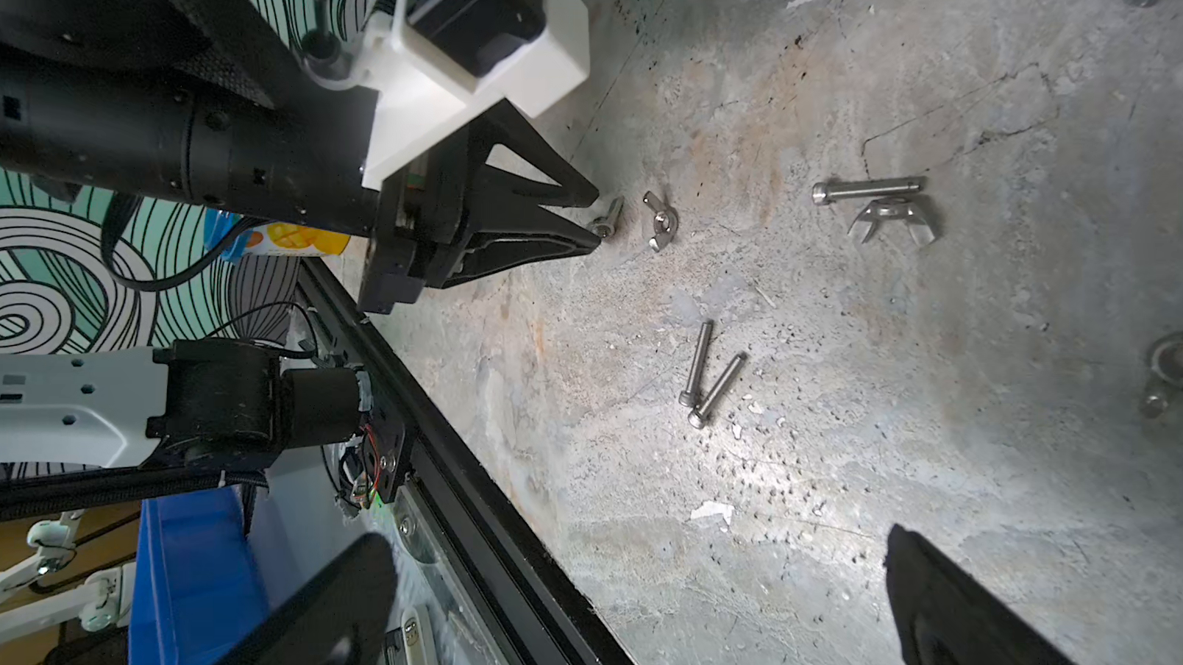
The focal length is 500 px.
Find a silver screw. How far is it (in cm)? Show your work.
Position in the image: (729, 374)
Endpoints: (692, 426), (740, 352)
Apparent size = √((740 - 692)² + (426 - 352)²) = 88 px
Real size ≈ 3.6 cm
Distance = focal length · real size / apparent size = 500 · 3.6 / 88 = 20.5 cm
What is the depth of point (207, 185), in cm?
17.4
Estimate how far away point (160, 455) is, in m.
0.342
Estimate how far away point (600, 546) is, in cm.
25.4
